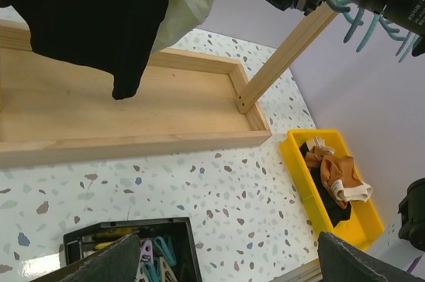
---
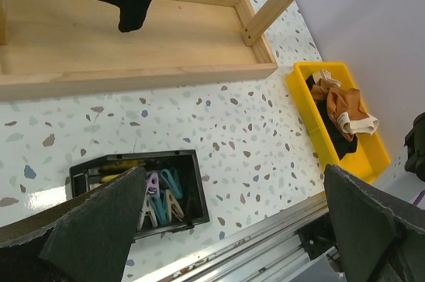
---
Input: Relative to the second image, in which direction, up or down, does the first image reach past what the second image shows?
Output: Up.
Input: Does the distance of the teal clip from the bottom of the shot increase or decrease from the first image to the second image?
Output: Increase.
